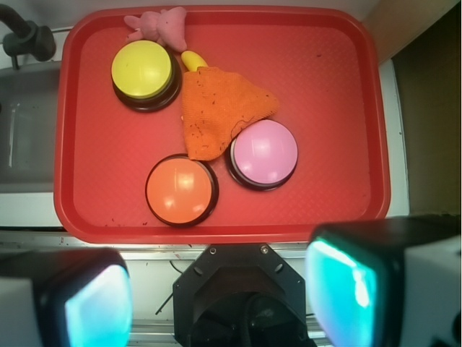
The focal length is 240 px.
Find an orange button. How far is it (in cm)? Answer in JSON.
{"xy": [180, 190], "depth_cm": 27.0}
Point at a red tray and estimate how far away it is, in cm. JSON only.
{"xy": [332, 94], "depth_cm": 31.5}
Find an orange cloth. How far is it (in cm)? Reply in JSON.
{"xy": [216, 112], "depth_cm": 26.9}
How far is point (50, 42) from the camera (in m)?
0.32
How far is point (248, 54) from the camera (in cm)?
31.6
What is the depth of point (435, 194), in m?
0.27
